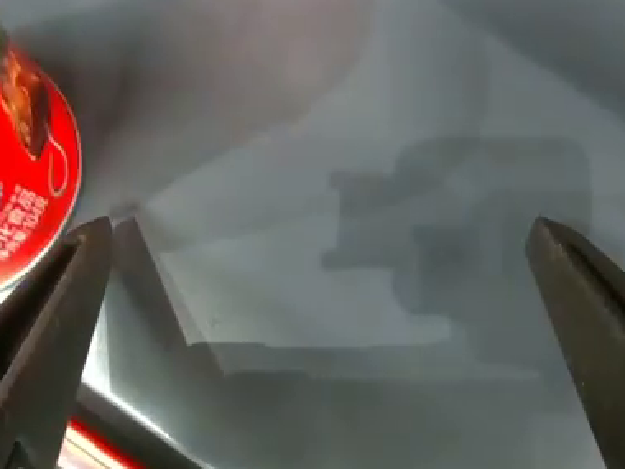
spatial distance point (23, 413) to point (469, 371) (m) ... 0.106
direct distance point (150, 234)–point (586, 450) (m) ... 0.124
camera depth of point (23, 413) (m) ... 0.077
